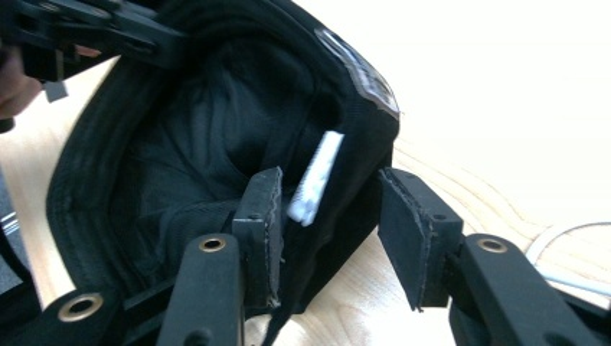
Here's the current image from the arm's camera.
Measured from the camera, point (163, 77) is 20.0 cm away.
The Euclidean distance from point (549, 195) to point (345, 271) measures 14.4 cm.
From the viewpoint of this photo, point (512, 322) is 4.8 cm away.
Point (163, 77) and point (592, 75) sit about 34.9 cm from each other.
